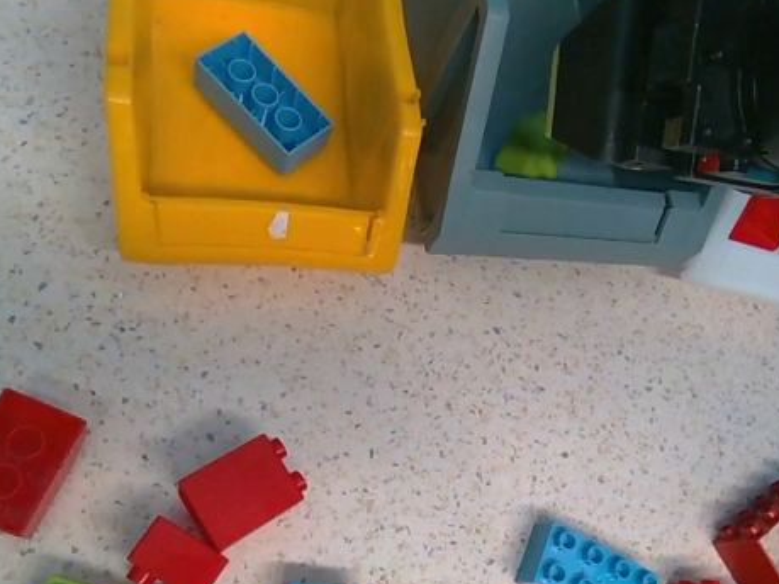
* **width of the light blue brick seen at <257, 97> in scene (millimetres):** 37
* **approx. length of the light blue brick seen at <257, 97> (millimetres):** 68
